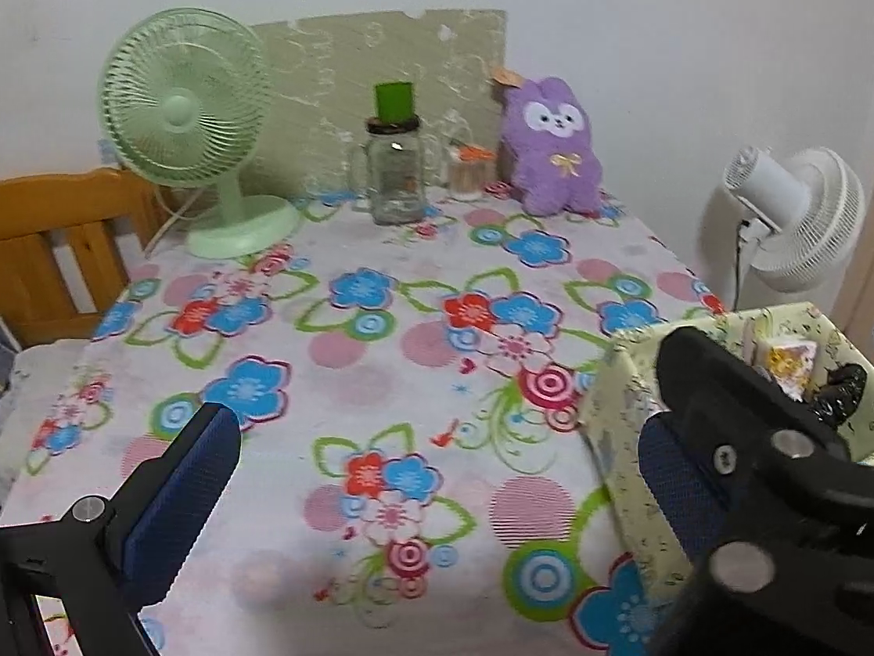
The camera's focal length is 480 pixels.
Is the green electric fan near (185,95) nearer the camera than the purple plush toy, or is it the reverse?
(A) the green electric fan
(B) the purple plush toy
A
